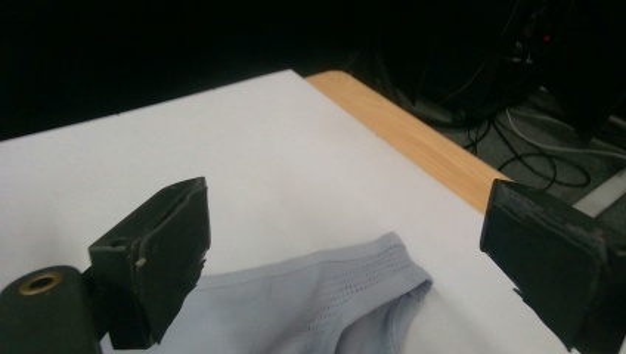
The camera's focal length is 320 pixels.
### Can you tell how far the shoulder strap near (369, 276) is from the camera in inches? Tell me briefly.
Close to 8.5 inches.

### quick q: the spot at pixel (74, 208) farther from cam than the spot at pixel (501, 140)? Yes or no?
No.

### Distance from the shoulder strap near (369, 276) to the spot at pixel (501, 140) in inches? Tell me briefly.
Roughly 60.2 inches.

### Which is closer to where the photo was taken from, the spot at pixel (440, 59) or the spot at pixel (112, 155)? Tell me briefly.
The spot at pixel (112, 155), by the look of it.

